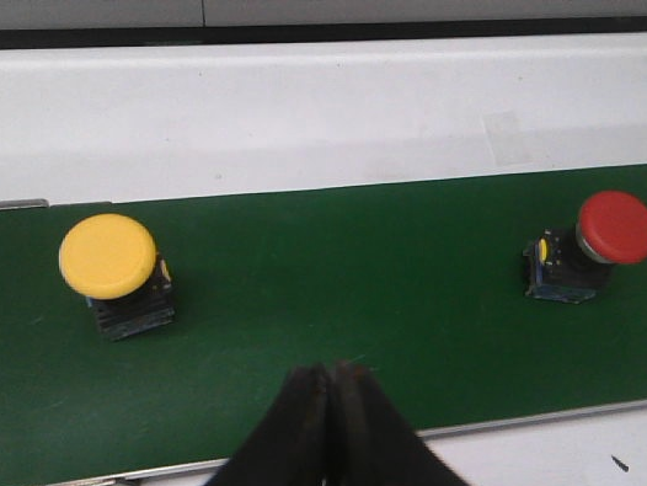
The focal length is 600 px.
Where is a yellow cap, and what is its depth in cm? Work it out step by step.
Pixel: (108, 251)
Edge pixels: (107, 214), (107, 298)
Size in the image = 298 - 214 = 84 px
Actual size ≈ 3.7 cm
Distance = focal length · actual size / size in the image = 600 · 3.7 / 84 = 26.4 cm
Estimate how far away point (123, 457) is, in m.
0.292
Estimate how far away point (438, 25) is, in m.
0.501
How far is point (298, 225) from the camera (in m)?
0.349
